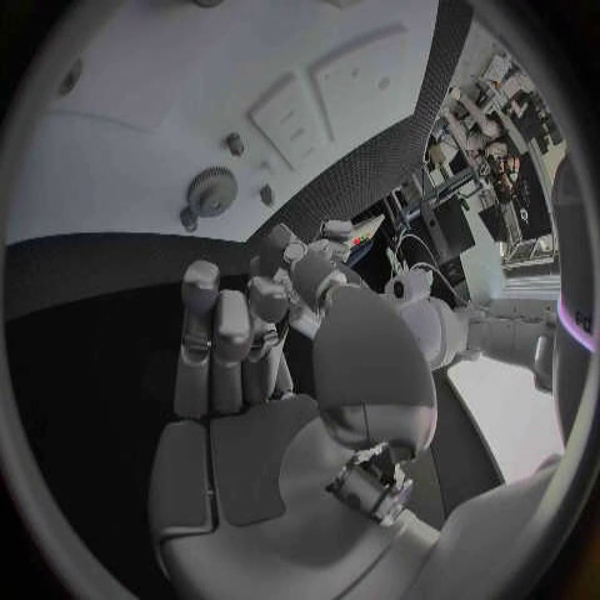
the gear @ (x=213, y=190) camera depth = 15.5 cm
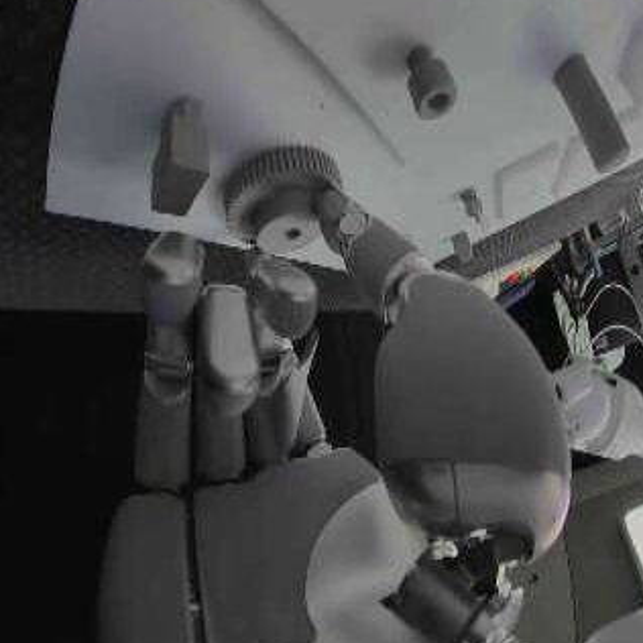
the surface at (x=418, y=123) camera depth = 9.1 cm
